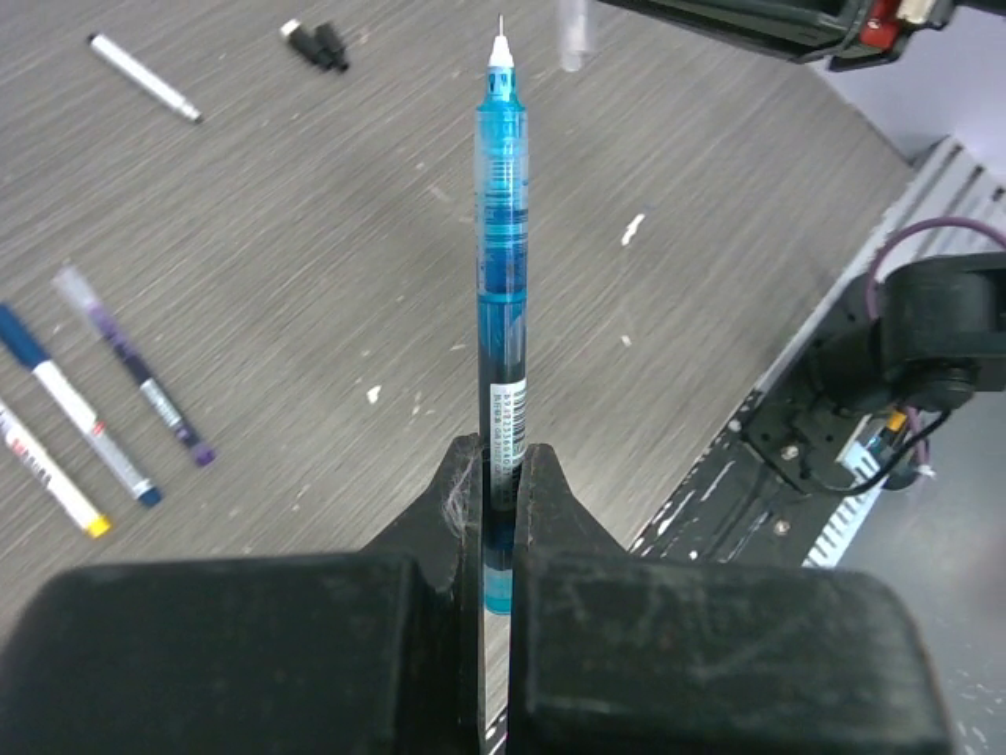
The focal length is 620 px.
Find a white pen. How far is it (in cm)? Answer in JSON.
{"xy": [102, 46], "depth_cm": 39.3}
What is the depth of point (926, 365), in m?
0.365
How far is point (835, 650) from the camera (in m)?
0.035
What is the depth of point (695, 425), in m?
0.447
